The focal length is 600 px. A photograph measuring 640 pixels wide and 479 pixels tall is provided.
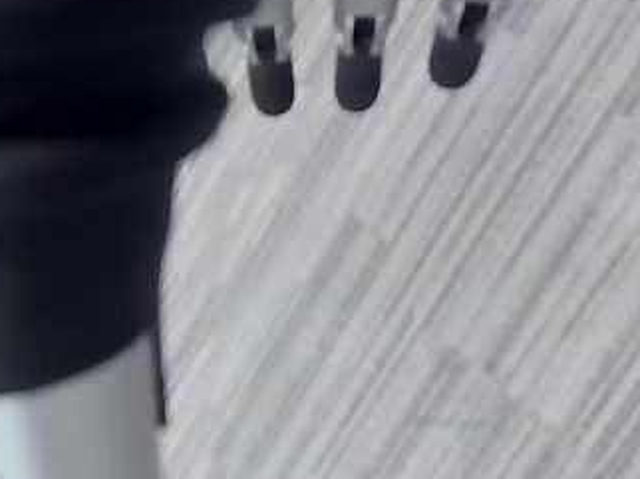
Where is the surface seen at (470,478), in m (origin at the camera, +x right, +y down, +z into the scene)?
(0.147, 0.235, 0.634)

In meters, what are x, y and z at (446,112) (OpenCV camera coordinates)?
(0.147, -0.150, 0.708)

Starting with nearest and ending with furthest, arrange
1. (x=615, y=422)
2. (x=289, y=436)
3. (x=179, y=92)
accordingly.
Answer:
(x=179, y=92), (x=615, y=422), (x=289, y=436)

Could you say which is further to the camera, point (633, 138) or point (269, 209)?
point (269, 209)

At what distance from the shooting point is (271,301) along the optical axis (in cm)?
85.0

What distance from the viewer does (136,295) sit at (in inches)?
2.72

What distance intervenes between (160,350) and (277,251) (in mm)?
779

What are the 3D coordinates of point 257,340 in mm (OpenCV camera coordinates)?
(-90, 142, 859)

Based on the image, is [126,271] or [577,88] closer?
[126,271]

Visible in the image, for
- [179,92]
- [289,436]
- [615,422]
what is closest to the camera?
[179,92]

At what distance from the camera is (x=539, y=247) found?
62.0 cm

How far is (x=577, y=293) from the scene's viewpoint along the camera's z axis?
23.35 inches

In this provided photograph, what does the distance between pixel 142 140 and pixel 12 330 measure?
2.4 cm

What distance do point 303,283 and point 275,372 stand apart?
127mm

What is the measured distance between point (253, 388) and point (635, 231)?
51.7 centimetres

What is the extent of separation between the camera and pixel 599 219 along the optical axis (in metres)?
0.589

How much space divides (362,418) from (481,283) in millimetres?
216

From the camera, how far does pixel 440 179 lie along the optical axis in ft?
2.305

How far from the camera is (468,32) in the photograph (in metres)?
0.144

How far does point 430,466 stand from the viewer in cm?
66.5

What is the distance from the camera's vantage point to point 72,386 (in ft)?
0.217

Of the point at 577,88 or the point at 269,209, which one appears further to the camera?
the point at 269,209
